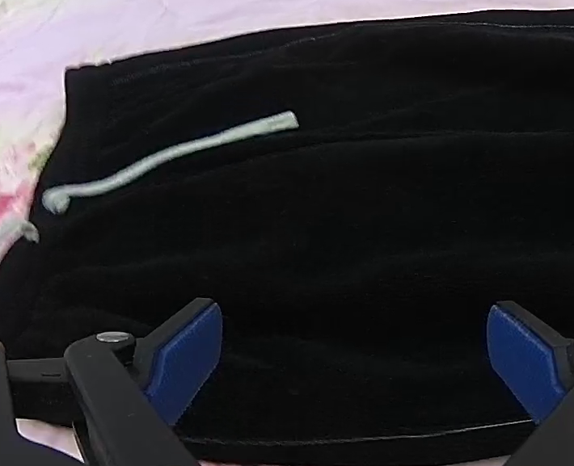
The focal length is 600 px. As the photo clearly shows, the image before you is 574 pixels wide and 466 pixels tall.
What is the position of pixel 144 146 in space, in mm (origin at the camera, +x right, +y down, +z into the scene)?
(-108, -63, 440)

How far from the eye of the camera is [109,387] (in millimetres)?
87

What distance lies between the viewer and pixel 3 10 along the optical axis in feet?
2.73

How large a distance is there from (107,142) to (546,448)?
43.9 cm

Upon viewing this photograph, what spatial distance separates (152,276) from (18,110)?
1.249ft

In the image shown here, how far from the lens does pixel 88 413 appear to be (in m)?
0.08

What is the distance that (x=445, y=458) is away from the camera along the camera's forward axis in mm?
252

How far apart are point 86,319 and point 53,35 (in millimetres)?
534

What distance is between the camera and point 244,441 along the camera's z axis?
0.933 feet

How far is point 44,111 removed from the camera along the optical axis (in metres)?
0.60

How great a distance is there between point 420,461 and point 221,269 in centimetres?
15.8

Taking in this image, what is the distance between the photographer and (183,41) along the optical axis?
0.63 meters

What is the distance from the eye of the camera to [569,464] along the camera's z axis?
0.208 ft

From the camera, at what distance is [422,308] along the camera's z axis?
1.015ft

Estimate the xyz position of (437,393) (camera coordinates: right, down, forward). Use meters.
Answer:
(0.070, 0.078, 0.273)

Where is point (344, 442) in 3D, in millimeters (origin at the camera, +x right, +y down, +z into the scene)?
(26, 101, 274)

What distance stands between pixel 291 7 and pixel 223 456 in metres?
0.51
